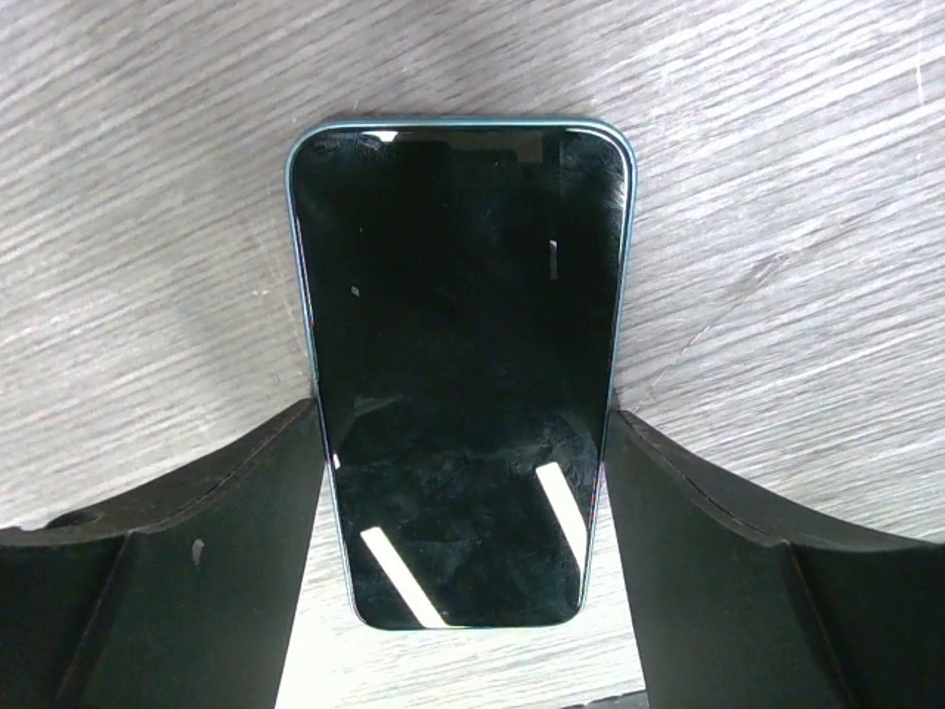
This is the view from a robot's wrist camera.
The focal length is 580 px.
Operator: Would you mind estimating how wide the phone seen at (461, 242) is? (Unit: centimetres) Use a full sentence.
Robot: For the phone seen at (461, 242), the width is 7.0 centimetres.
